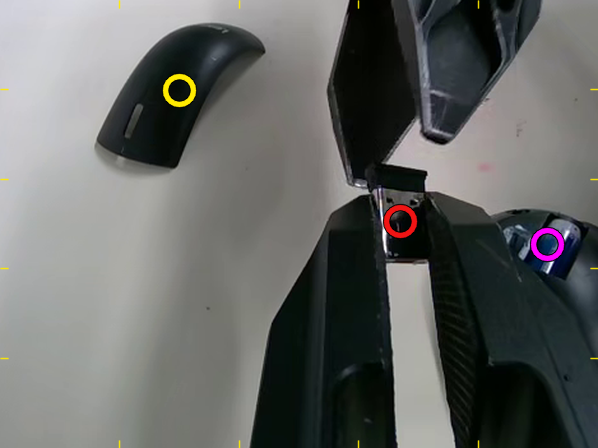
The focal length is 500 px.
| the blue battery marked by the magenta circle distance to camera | 7 in. |
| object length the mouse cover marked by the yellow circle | 4 in. |
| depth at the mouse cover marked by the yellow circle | 11 in. |
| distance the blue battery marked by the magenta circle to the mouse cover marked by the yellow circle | 8 in. |
